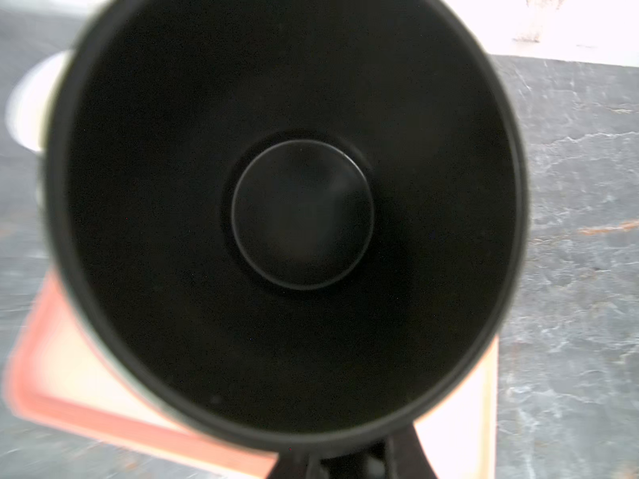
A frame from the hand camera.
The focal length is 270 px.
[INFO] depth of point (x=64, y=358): 26.4 centimetres.
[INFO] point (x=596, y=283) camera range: 19.5 centimetres.
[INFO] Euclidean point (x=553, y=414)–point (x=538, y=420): 1.2 centimetres.
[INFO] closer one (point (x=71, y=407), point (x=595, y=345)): Point (x=595, y=345).
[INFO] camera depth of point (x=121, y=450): 24.0 centimetres.
